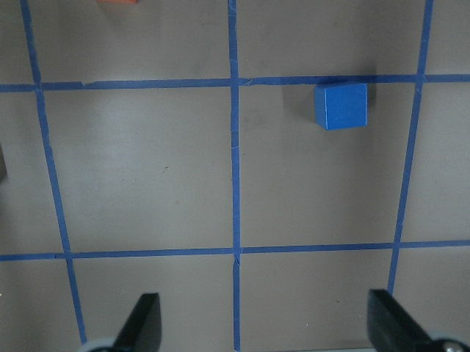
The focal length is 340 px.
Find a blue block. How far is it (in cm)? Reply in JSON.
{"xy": [341, 102], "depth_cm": 39.1}
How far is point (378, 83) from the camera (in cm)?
43.4
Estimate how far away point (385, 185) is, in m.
0.476
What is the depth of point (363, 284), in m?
0.524
